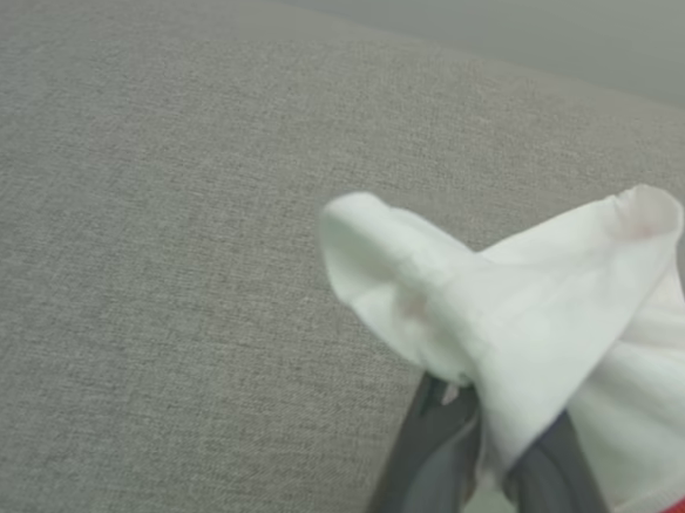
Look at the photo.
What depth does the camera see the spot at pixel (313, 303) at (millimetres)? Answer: The depth is 208 mm.
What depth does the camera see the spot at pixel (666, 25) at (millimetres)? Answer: The depth is 563 mm.
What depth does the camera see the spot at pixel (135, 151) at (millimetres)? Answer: The depth is 260 mm.
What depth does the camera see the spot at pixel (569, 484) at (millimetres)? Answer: The depth is 63 mm.
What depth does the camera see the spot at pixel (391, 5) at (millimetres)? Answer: The depth is 632 mm.
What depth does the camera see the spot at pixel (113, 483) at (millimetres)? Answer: The depth is 164 mm.
